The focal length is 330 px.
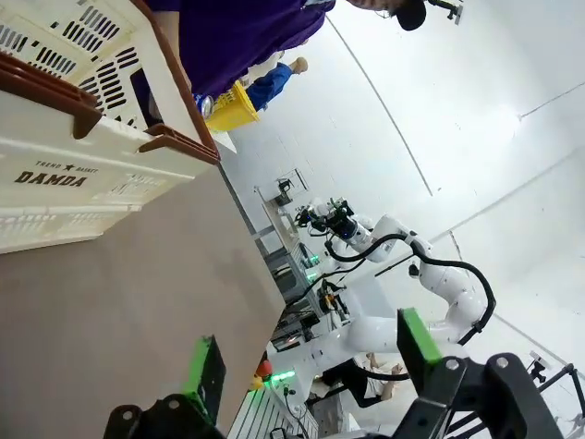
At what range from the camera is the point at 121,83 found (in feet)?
1.259

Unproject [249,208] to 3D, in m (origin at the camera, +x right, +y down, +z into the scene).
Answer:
(-0.497, -0.132, 3.874)

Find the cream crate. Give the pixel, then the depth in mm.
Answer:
(53,201), 219 mm

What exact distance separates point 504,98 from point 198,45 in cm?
360.3

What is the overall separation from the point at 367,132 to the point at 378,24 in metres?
1.299

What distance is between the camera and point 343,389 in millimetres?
2840

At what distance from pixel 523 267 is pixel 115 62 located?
161.36 inches

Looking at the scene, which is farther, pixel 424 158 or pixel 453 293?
pixel 424 158

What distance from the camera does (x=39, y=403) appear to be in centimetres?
19.5

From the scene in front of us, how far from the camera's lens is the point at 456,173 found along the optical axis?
332.9 cm

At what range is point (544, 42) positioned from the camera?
2710 millimetres

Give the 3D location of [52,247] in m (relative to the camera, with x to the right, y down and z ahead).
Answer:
(-0.265, 0.027, 0.302)

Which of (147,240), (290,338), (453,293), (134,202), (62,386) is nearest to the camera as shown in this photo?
(62,386)

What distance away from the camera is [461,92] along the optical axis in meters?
3.169

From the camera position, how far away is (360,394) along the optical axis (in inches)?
100.02

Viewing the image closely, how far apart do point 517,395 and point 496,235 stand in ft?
12.740

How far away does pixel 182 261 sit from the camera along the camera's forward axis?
0.589m

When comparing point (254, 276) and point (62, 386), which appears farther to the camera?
point (254, 276)
